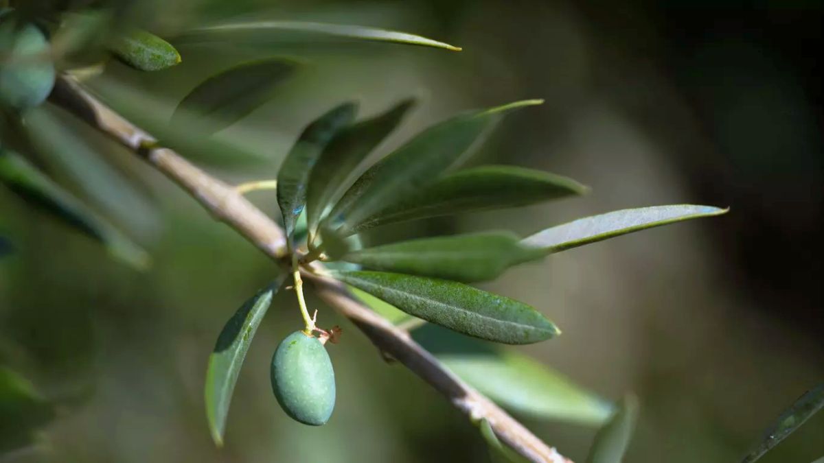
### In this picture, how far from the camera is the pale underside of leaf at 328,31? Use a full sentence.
In camera coordinates, the pale underside of leaf at 328,31 has a depth of 271 millimetres.

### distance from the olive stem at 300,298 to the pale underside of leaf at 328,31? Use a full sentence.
distance from the olive stem at 300,298 to the pale underside of leaf at 328,31 is roughly 63 millimetres

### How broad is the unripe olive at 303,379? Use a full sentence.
The true width of the unripe olive at 303,379 is 13 millimetres.

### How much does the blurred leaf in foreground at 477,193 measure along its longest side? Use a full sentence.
In the real world, the longest dimension of the blurred leaf in foreground at 477,193 is about 46 millimetres.

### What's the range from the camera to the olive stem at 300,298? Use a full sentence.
The z-distance from the camera to the olive stem at 300,298 is 254 millimetres.

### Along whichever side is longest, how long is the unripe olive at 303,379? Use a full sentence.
Physically, the unripe olive at 303,379 is about 20 millimetres in length.

